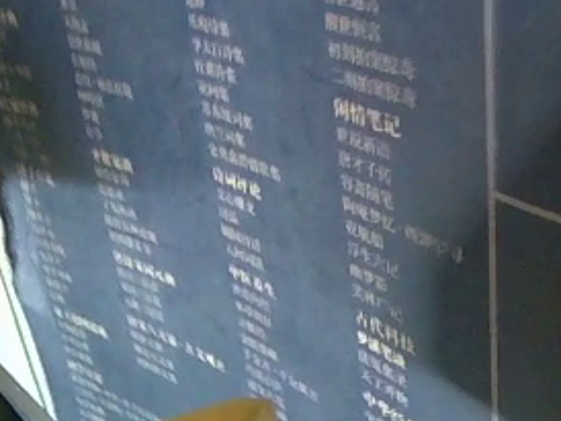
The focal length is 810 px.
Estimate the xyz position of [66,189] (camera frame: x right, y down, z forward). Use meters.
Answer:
(-0.039, -0.004, 0.160)

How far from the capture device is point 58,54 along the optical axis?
0.141 metres

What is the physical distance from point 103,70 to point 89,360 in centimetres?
8.0

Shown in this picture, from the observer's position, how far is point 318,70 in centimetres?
9.3

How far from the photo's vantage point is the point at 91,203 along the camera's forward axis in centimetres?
15.5

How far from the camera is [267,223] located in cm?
11.5

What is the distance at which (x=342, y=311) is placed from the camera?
109 mm

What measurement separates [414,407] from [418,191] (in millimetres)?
32

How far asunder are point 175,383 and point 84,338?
0.104 feet

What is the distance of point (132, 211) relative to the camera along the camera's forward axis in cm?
14.5

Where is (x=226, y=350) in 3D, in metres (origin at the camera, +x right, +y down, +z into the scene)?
(-0.008, 0.023, 0.140)

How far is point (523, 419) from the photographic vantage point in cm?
8.9

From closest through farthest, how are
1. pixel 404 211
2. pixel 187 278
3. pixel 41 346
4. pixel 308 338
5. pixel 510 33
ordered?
pixel 510 33
pixel 404 211
pixel 308 338
pixel 187 278
pixel 41 346

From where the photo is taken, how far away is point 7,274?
0.997 feet

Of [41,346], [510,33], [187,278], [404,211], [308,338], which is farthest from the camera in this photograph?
[41,346]

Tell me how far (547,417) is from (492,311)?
13 millimetres

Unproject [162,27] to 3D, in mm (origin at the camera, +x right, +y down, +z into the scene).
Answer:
(-16, -26, 115)

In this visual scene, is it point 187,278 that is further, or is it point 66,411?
point 66,411

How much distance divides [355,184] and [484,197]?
0.020 metres

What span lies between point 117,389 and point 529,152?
0.430 feet

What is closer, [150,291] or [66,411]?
[150,291]

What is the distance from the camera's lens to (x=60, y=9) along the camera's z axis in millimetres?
135

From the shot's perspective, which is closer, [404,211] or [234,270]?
[404,211]
